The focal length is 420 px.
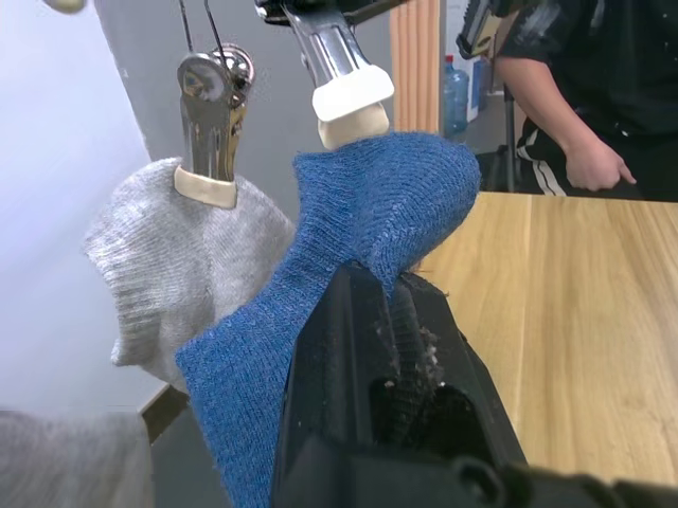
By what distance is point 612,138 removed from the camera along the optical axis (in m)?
0.849

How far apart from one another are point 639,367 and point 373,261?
0.935ft

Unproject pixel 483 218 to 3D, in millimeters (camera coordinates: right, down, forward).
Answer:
(168, -40, 480)

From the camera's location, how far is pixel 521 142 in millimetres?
879

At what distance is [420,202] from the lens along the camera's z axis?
99mm

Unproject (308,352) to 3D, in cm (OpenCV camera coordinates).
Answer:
(-0.5, 1.6, 6.9)

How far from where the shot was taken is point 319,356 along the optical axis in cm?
6.6

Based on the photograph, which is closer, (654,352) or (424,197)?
(424,197)

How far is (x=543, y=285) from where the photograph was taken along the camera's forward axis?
36.6 cm

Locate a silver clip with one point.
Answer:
(341, 93)

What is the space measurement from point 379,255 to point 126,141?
1019 millimetres

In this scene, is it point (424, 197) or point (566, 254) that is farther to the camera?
point (566, 254)

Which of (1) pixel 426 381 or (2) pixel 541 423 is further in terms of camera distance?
(2) pixel 541 423

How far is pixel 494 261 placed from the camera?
41.0 centimetres

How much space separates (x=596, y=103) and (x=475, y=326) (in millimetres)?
737

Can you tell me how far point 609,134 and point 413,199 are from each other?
3.126 feet

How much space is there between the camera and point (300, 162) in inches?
5.01

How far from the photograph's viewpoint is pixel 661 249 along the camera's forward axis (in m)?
0.362
